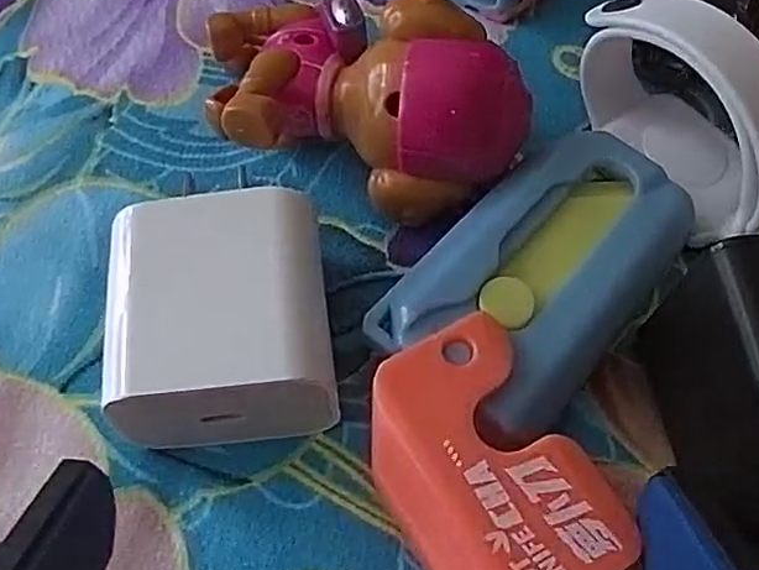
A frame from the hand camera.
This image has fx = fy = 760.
<question>If the image is rotated 180 degrees, which side of the white charger does the toy pup end up on: right or left?</question>
<answer>left</answer>
<question>If the camera had to face the white charger squarely, which way would it rotate, right or left?</question>
<answer>left</answer>
